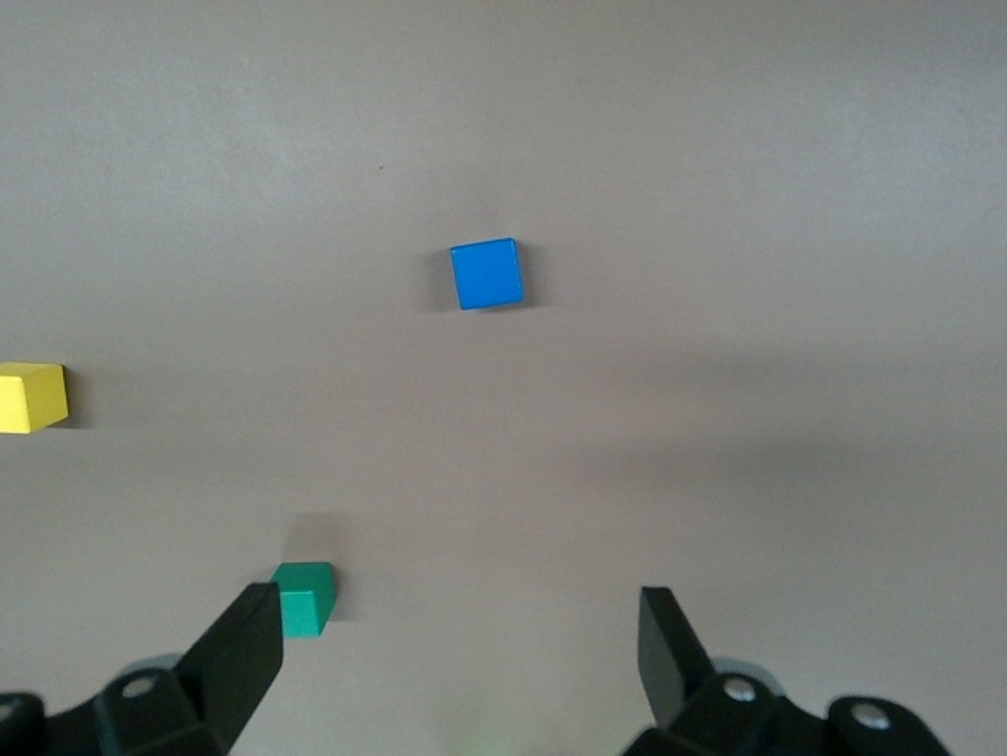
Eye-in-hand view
(1) I'm curious how wide the small matte blue cube located at column 488, row 268 is. Round it.
Solution: 5 cm
(2) Find the depth of the yellow block located at column 33, row 389. Round it.
Solution: 51 cm
(3) Camera-to-small matte blue cube located at column 488, row 268 range? Round it.
Solution: 47 cm
